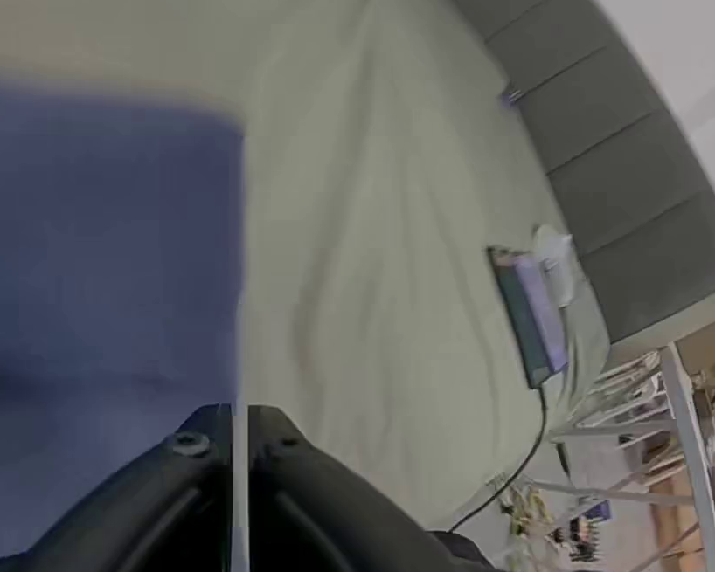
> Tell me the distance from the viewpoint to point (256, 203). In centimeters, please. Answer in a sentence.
The distance from the camera to point (256, 203) is 26 cm.
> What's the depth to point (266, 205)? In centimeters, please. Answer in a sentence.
The camera is separated from point (266, 205) by 26 cm.
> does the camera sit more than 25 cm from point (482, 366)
yep
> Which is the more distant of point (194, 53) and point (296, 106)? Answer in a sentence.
Comparing how far point (194, 53) and point (296, 106) are from the camera, the farther is point (296, 106).
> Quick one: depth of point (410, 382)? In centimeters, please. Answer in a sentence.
The camera is separated from point (410, 382) by 33 cm.
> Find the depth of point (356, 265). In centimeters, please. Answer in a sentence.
The depth of point (356, 265) is 32 cm.
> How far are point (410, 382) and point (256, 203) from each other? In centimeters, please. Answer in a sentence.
The 3D distance between point (410, 382) and point (256, 203) comes to 16 cm.
